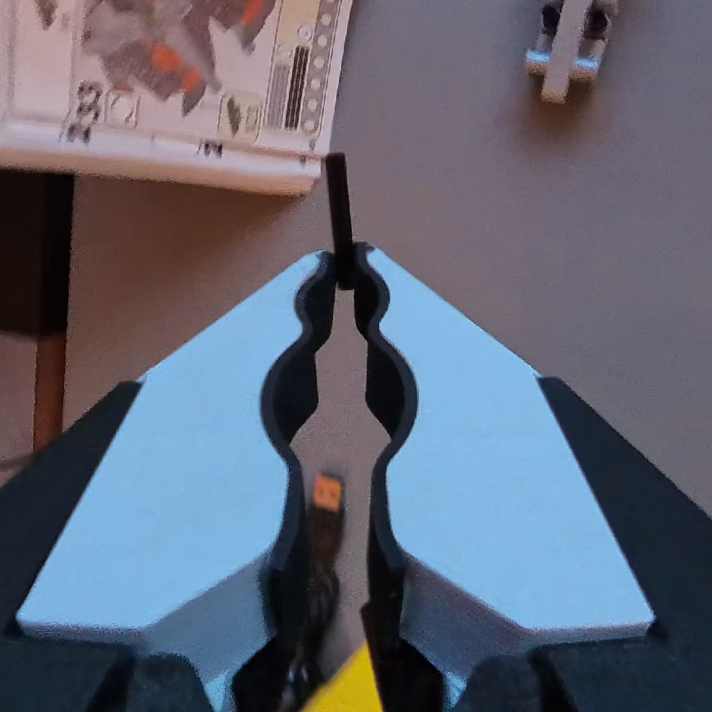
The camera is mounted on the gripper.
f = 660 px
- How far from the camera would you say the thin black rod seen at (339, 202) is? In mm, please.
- 147 mm
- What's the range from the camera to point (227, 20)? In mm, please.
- 232 mm
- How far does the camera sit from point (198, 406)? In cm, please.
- 9.2 cm
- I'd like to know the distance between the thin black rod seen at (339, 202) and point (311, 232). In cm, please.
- 13.9 cm
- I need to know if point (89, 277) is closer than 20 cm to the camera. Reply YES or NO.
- NO
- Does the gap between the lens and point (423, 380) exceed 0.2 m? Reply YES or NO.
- NO
